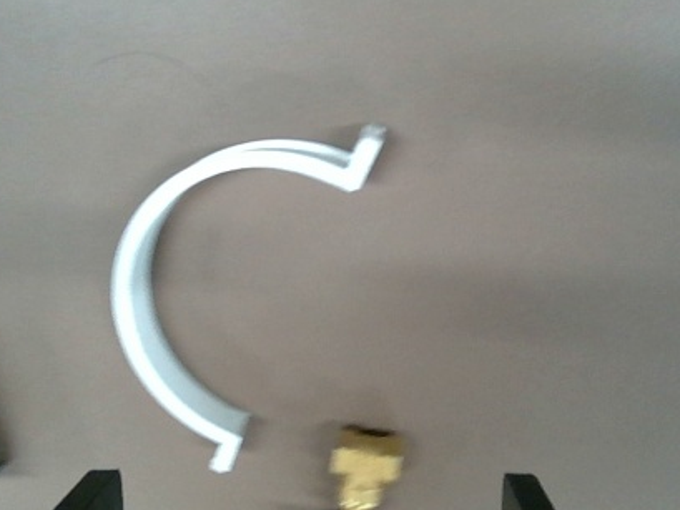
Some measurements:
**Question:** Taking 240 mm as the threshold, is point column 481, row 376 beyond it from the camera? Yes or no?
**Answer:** Yes.

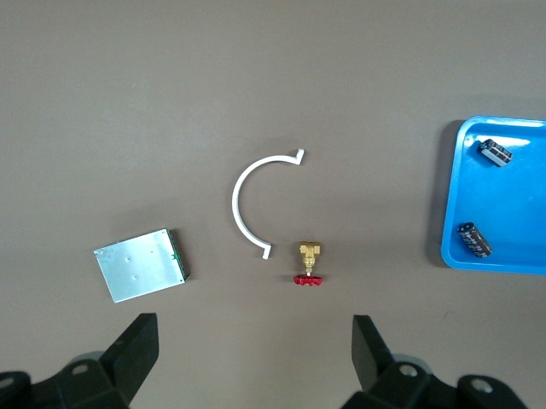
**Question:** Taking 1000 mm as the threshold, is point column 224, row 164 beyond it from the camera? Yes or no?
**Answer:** No.

